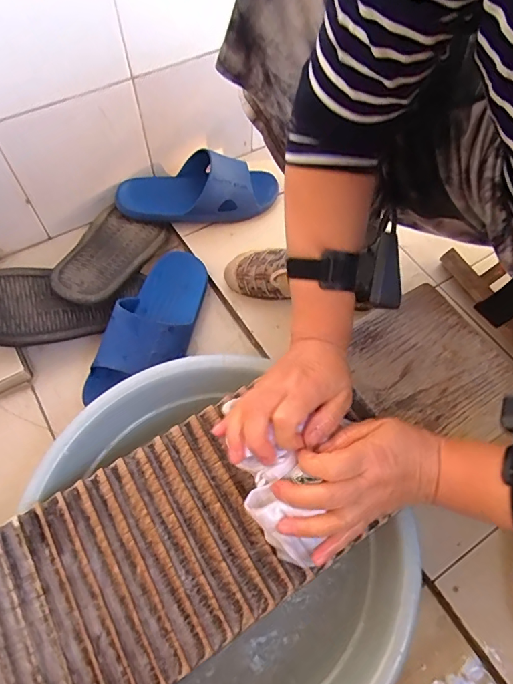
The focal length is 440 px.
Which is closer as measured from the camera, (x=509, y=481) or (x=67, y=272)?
(x=509, y=481)

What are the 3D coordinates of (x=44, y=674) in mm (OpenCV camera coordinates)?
(-167, 262, 347)

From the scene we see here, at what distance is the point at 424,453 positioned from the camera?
0.355 metres

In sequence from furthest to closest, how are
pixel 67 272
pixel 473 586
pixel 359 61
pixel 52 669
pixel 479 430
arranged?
1. pixel 67 272
2. pixel 473 586
3. pixel 479 430
4. pixel 52 669
5. pixel 359 61

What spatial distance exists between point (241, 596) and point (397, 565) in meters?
0.155

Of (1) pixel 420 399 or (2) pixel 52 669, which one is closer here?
(2) pixel 52 669

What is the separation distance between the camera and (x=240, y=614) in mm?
367

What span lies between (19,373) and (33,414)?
0.062 m

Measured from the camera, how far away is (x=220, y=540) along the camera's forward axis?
1.307ft

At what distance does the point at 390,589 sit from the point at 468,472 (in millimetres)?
156

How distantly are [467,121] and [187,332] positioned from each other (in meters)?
0.411

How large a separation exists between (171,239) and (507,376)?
1.769ft

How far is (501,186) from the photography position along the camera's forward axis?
42.2 cm

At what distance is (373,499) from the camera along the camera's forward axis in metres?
0.343

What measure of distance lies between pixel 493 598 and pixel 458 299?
41.3cm

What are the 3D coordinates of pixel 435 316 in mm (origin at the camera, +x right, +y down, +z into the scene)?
(210, -29, 516)

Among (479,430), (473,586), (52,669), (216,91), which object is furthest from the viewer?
(216,91)

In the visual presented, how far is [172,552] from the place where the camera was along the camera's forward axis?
38.9 cm

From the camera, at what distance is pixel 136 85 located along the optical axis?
2.098ft

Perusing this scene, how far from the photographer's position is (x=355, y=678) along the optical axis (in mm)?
383

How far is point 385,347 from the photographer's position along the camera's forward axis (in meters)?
0.495

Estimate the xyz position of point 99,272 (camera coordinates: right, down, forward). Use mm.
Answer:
(-222, -98, 622)

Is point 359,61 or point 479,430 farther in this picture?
point 479,430
